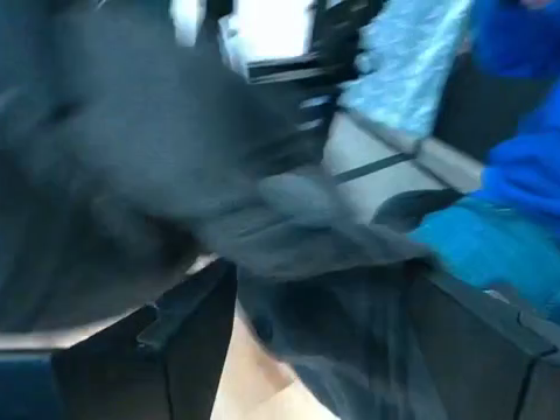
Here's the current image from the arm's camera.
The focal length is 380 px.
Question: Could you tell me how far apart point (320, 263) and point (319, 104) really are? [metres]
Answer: Best guess: 0.617 m.

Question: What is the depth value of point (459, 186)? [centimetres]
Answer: I'd say 224.3 cm.

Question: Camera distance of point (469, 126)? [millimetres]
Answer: 2274 mm or so.

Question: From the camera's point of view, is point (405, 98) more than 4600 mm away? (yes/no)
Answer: no

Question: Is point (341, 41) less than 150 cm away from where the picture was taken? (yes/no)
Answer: yes

